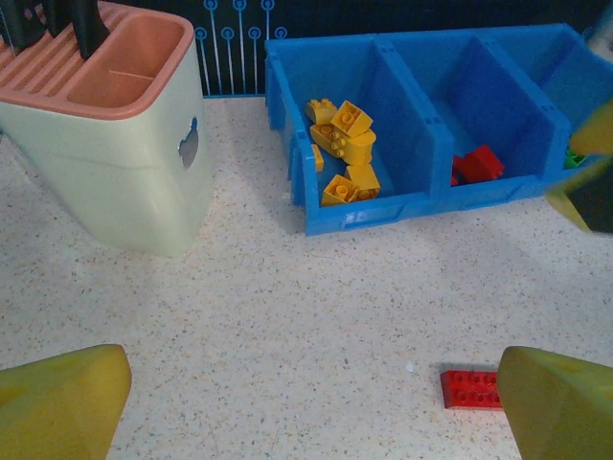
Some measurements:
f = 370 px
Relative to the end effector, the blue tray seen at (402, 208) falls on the right.
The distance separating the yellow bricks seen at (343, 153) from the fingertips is thirty-nine centimetres.
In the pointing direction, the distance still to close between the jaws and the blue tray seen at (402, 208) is thirty-one centimetres.
